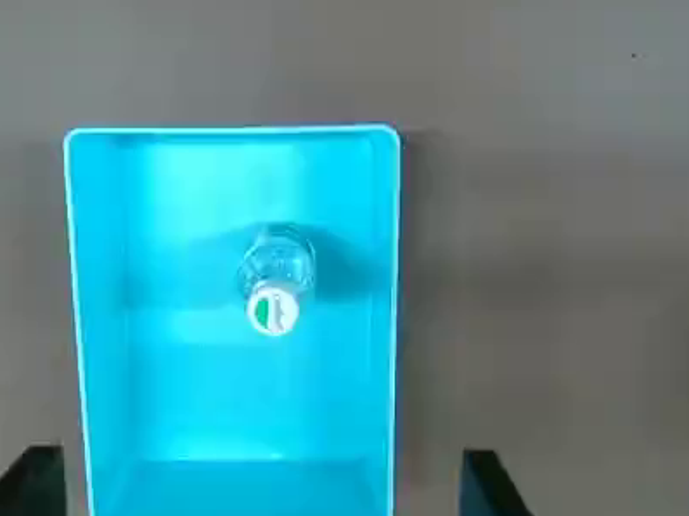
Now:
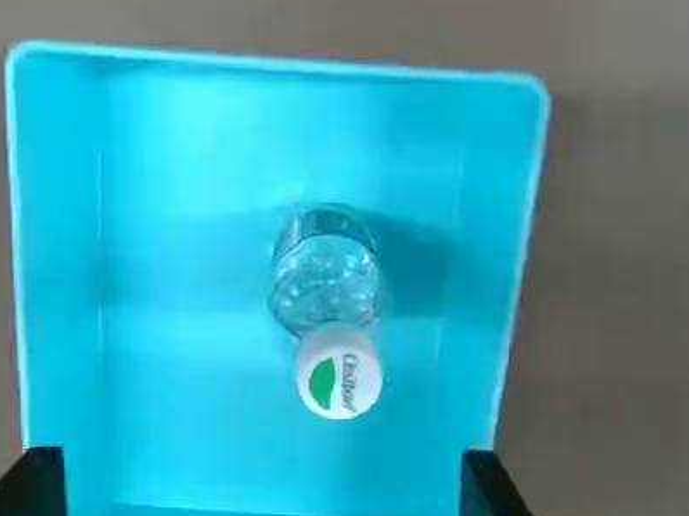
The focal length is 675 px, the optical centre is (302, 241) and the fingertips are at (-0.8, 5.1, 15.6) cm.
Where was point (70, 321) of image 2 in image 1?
[108, 317]
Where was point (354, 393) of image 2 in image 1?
[281, 317]
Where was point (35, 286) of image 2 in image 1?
[86, 299]
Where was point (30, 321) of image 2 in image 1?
[84, 323]
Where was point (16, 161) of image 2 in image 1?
[72, 211]
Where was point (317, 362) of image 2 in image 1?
[258, 300]
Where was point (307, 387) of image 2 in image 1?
[254, 317]
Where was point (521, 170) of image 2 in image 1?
[383, 186]
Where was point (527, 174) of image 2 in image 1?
[391, 191]
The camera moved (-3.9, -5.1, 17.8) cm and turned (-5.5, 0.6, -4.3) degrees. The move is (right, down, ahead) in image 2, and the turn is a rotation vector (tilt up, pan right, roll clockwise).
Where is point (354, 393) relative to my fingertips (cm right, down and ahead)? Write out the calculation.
In image 1: (281, 317)
Lens distortion: small
Corrected for the turn = (281, 317) rotated by (5.5, -0.6, 4.3) degrees = (271, 250)
Disparity in y = 250 - 393 = -143 px
Pixels from centre = 250 - 241 = 9 px
Depth = (focal length × move down - pixels from centre × move ahead) / disparity = (675 × (-5.1) - 9 × 17.8) / (-143) = (-3442.5 - 160.2) / (-143) = -3602.7 / (-143) = 25.2 cm
Right of the camera = (x - centre x) × depth / focal length = (354 - 302) × 25.2 / 675 = 1.9 cm
Down from the camera = (y - centre y) × depth / focal length = (393 - 241) × 25.2 / 675 = 5.7 cm
From the fingertips = (right, down, depth) - fingertips = (1.9, 5.7, 25.2) - (-0.8, 5.1, 15.6) = (2.7, 0.6, 9.6) cm
Between the fingers? no
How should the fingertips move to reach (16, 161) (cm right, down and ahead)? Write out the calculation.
In image 1: (72, 211)
Lens distortion: small
Corrected for the turn = (72, 211) rotated by (5.5, -0.6, 4.3) degrees = (67, 128)
Disparity in x = 67 - 16 = 51 px
Pixels from centre = 67 - 302 = -235 px
Depth = (focal length × move right - pixels from centre × move ahead) / disparity = (675 × (-3.9) - (-235) × 17.8) / 51 = (-2632.5 - (-4183)) / 51 = 1550.5 / 51 = 30.4 cm
Right of the camera = (x - centre x) × depth / focal length = (16 - 302) × 30.4 / 675 = -12.9 cm
Down from the camera = (y - centre y) × depth / focal length = (161 - 241) × 30.4 / 675 = -3.6 cm
From the fingertips = (right, down, depth) - fingertips = (-12.9, -3.6, 30.4) - (-0.8, 5.1, 15.6) = (-12.1, -8.7, 14.8) cm
Between the fingers? no
